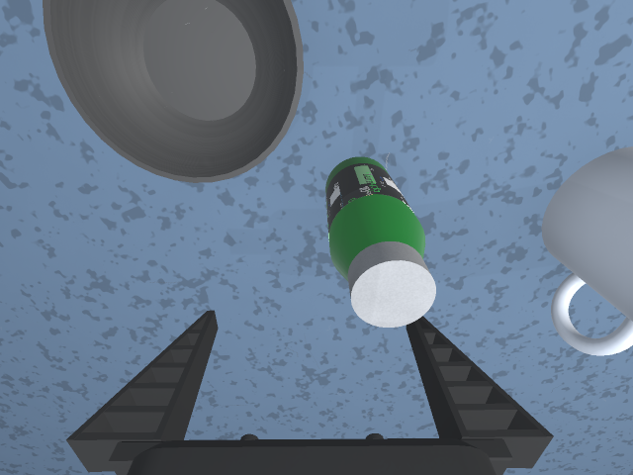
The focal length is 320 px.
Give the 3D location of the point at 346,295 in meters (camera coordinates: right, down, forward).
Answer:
(0.024, 0.045, 0.252)

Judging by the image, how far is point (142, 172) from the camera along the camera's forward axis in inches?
8.07

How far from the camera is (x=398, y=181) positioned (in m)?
0.208

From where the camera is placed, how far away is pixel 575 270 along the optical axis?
0.205 m

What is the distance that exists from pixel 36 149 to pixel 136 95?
3.26 inches

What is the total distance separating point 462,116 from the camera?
0.620 feet

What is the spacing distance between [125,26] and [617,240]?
0.272m

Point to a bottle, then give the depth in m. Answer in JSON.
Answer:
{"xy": [377, 244], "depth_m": 0.118}

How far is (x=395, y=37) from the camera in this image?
0.170 metres

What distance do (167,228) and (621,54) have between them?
0.288m

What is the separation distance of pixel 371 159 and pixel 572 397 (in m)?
0.315

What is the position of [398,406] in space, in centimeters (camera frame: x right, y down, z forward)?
(8.0, 16.6, 31.8)

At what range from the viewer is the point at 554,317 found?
221mm

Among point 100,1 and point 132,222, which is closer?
point 100,1

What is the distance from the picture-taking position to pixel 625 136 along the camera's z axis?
0.194 m

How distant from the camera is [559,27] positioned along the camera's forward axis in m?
0.168

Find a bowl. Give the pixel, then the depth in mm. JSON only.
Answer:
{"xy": [181, 79], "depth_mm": 176}

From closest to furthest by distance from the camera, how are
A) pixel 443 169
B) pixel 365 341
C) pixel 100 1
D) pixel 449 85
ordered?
pixel 100 1
pixel 449 85
pixel 443 169
pixel 365 341

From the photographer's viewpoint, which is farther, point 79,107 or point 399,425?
point 399,425
